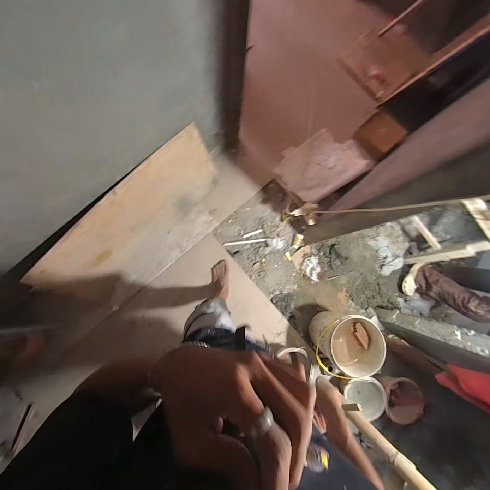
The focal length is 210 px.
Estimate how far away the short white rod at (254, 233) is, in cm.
150.2
